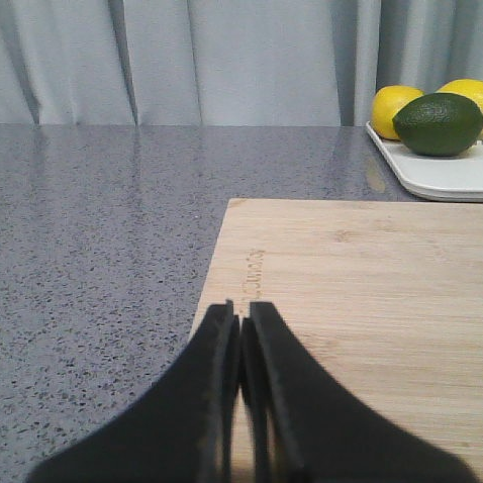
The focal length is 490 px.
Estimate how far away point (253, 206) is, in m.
0.370
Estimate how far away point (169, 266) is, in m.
0.322
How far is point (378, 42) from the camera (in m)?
0.649
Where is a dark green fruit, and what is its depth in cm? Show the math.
Position in the image: (440, 123)
Edge pixels: (438, 93), (438, 156)
Size in pixels = 156 - 93 = 63 px
Physical size ≈ 6.3 cm
Distance = focal length × physical size / size in pixels = 490 × 6.3 / 63 = 49.0 cm
